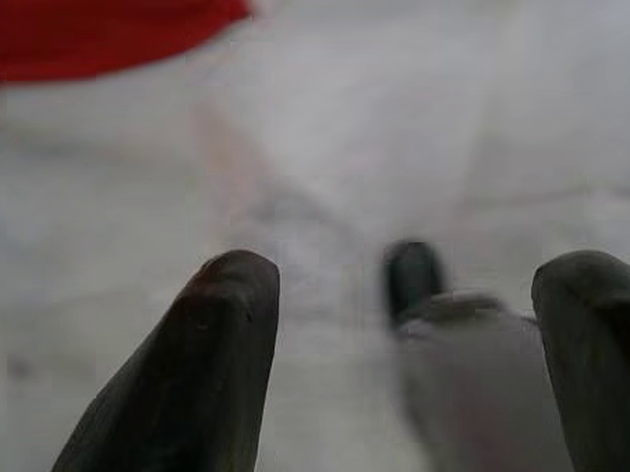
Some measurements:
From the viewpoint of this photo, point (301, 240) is 24.4 inches away.
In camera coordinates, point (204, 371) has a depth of 2.6 inches.
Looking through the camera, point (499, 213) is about 23.6 inches away.
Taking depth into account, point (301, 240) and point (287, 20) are 9.3 inches apart.
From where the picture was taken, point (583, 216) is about 23.3 inches away.
